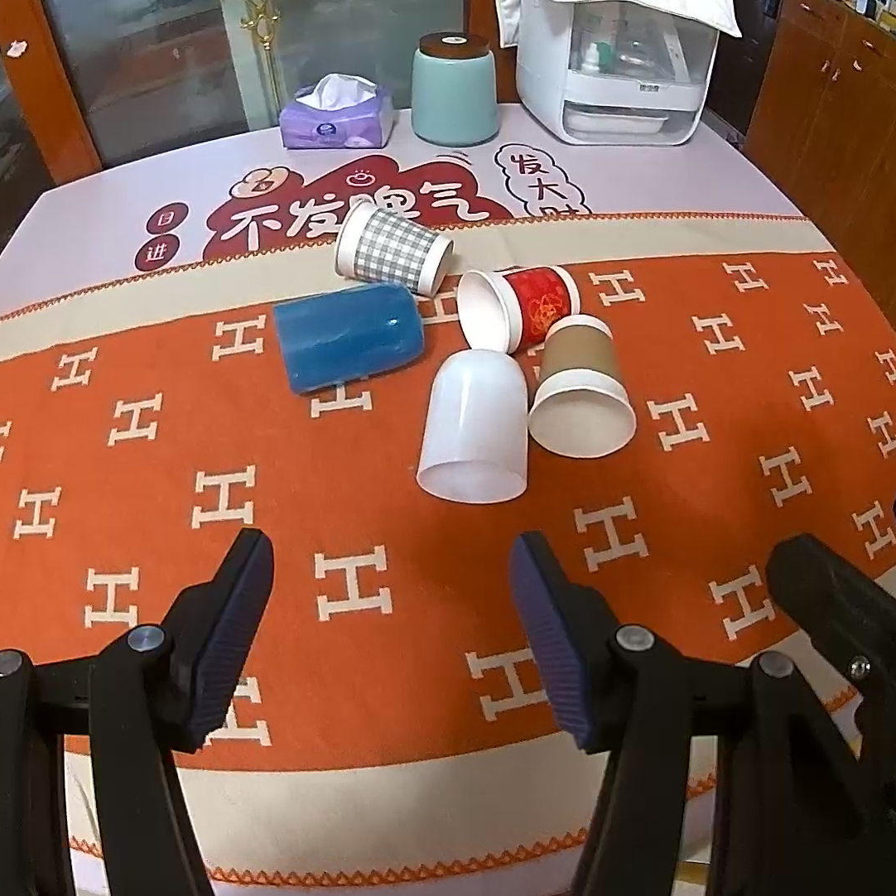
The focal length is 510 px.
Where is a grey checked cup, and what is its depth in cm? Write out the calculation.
Pixel: (392, 250)
Edges: (340, 230), (442, 277)
Size in the image = √((442 - 340)² + (277 - 230)²) = 112 px
Actual size ≈ 9.5 cm
Distance from the camera = focal length · actual size / size in the image = 510 · 9.5 / 112 = 43.3 cm
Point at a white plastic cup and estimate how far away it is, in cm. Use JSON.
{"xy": [473, 428], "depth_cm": 31.0}
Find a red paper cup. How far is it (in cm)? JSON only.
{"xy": [518, 308], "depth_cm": 35.5}
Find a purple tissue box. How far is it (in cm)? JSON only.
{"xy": [335, 118], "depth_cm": 57.7}
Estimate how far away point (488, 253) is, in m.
0.48
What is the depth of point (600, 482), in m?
0.34
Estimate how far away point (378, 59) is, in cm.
66.7
